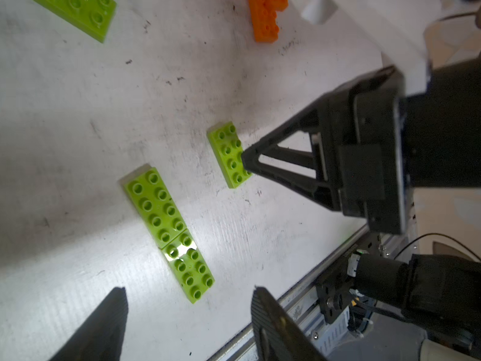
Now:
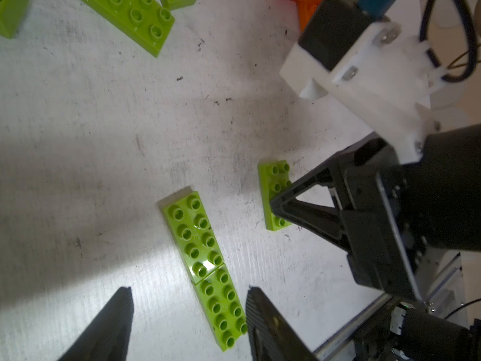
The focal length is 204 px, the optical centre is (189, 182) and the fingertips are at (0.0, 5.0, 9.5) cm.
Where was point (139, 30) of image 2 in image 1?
[79, 17]
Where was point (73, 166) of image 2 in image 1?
[31, 153]
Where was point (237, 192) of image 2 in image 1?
[196, 165]
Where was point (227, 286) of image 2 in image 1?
[191, 248]
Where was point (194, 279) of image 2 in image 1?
[159, 245]
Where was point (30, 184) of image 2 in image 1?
out of view
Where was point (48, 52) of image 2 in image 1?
out of view
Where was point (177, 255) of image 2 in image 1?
[142, 226]
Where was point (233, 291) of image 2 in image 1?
[197, 252]
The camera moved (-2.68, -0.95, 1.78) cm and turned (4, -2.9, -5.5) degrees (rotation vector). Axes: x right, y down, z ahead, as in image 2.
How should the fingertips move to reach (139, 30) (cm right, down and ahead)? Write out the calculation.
In image 1: (79, 17)
Lens distortion: small
Corrected for the turn = (79, 17) rotated by (-4, 2.9, 5.5) degrees = (112, 34)
Parallax in x = 112 - 139 = -27 px
Pixels from centre = 112 - 189 = -77 px
Depth = (focal length * move right - pixels from centre * move ahead) / parallax = (204 * (-2.68) - (-77) * 1.78) / (-27) = (-546.72 - (-137.06)) / (-27) = -409.66 / (-27) = 15.2 cm
Right of the camera ≈ -3.8 cm
Down from the camera ≈ -10.6 cm
From the fingertips = (right, down, depth) - fingertips = (-3.8, -10.6, 15.2) - (0.0, 5.0, 9.5) = (-3.8, -15.6, 5.7) cm
Would closing now pinch that exact spot? no
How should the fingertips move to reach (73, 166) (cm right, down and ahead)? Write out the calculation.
In image 1: (31, 153)
Lens distortion: small
Corrected for the turn = (31, 153) rotated by (-4, 2.9, 5.5) degrees = (51, 154)
Parallax in x = 51 - 73 = -22 px
Pixels from centre = 51 - 189 = -138 px
Depth = (focal length * move right - pixels from centre * move ahead) / parallax = (204 * (-2.68) - (-138) * 1.78) / (-22) = (-546.72 - (-245.64)) / (-22) = -301.08 / (-22) = 13.7 cm
Right of the camera = (x - centre x) * depth / focal length = (73 - 189) * 13.7 / 204 = -7.8 cm
Down from the camera = (y - centre y) * depth / focal length = (166 - 182) * 13.7 / 204 = -1.1 cm
From the fingertips = (right, down, depth) - fingertips = (-7.8, -1.1, 13.7) - (0.0, 5.0, 9.5) = (-7.8, -6.1, 4.2) cm
Would closing now pinch that exact spot? no
